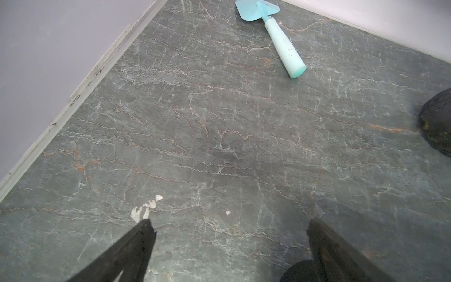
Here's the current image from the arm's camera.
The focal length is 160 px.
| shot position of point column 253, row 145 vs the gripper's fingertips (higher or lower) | higher |
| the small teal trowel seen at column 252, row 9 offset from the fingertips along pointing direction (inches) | 11 |
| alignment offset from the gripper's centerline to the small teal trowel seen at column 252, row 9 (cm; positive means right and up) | [4, 15] |
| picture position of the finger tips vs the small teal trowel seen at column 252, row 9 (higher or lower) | lower |
